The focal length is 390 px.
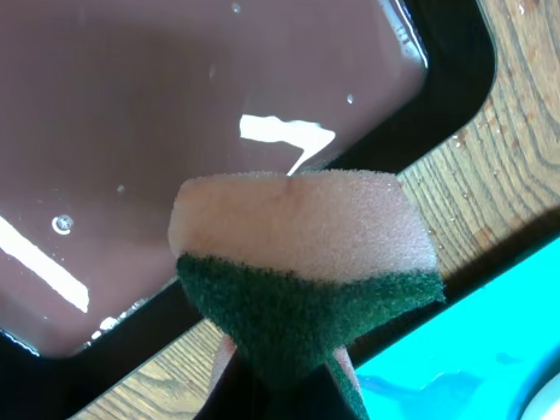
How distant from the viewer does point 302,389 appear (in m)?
0.065

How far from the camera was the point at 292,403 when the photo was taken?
0.209ft

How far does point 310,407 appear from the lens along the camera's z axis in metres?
0.060

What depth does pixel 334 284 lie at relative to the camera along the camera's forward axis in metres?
0.073

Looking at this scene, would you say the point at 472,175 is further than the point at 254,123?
Yes

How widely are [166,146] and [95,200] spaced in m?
0.043

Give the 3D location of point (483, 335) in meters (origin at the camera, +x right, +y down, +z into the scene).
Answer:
(0.143, 0.088, 0.272)

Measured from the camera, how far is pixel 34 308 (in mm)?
196

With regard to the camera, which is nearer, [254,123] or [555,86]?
[254,123]

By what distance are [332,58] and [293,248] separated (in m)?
0.131

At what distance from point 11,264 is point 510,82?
269 millimetres

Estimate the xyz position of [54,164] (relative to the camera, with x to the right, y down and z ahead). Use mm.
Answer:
(-100, -20, 173)

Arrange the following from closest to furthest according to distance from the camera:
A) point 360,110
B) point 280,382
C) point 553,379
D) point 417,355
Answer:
1. point 280,382
2. point 360,110
3. point 417,355
4. point 553,379

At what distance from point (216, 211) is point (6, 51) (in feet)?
0.445

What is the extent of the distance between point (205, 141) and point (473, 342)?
0.231m

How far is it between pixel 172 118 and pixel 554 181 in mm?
226

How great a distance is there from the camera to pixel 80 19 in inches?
6.05

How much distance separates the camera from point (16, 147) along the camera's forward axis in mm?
167

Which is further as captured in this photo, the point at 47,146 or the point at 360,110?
the point at 360,110

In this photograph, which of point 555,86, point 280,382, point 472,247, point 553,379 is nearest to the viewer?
point 280,382

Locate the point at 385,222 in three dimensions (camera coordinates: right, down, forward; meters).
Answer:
(0.022, 0.002, 0.080)

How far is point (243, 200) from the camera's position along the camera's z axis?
79mm

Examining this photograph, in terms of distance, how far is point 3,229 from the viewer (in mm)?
179
